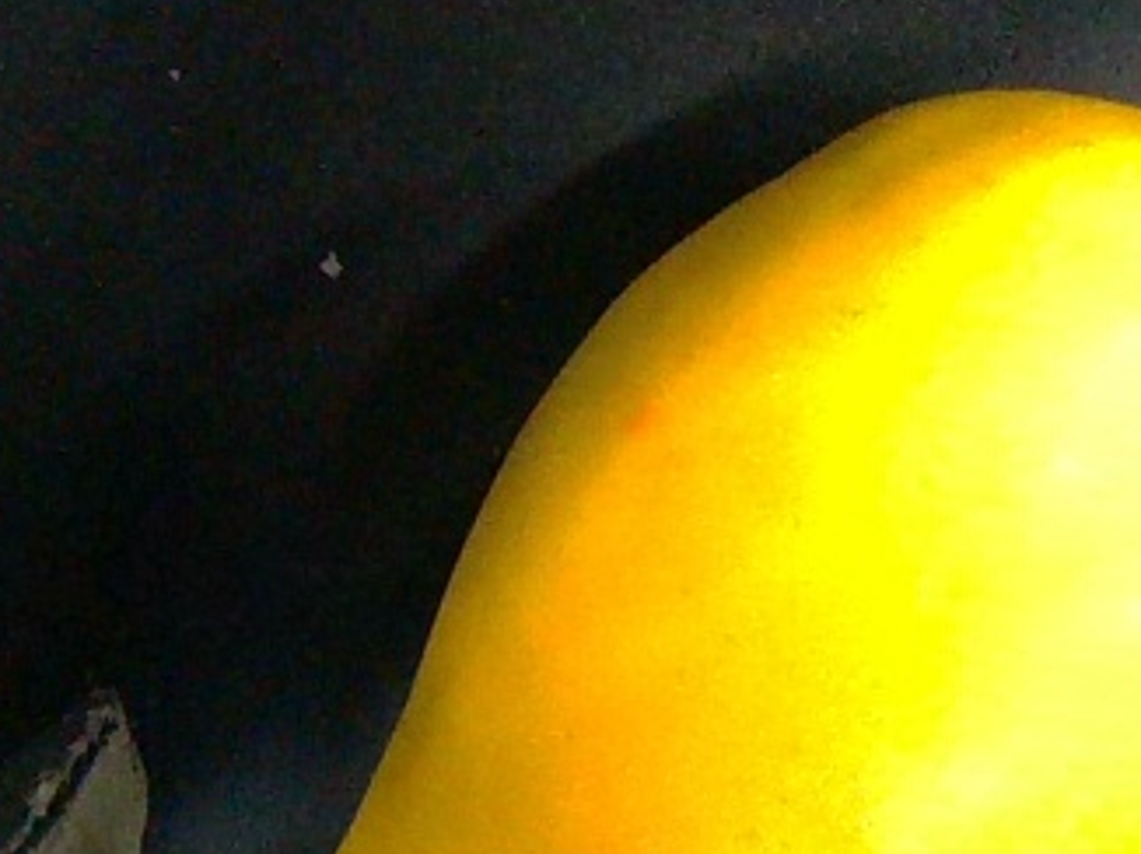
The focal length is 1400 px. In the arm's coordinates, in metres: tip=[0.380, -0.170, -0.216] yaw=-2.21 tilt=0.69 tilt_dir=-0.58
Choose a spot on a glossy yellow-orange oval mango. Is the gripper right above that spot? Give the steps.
Glossy yellow-orange oval mango: pixel (845, 680)
Spot straight below the gripper: (674, 729)
Error right in the image ≈ 0.011 m
Error up in the image ≈ 0.004 m
Image right, in the arm's axes = (cos(yaw), sin(yaw)) = (cos(-2.21), sin(-2.21)) = (-0.597, -0.803)
Image up, in the arm's axes = (-sin(yaw), cos(yaw)) = (0.803, -0.597)
Move = error right × image right + error up × image up = 0.011 × (-0.597, -0.803) + 0.004 × (0.803, -0.597) = (-0.003, -0.011) m
Target = tip + move = (0.380, -0.170) + (-0.003, -0.011) = (0.377, -0.181) m
Distance to move = √((-0.003)² + (-0.011)²) = 0.011 m
Lined up (within 0.02 m)? 0.011 < 0.02, so yes
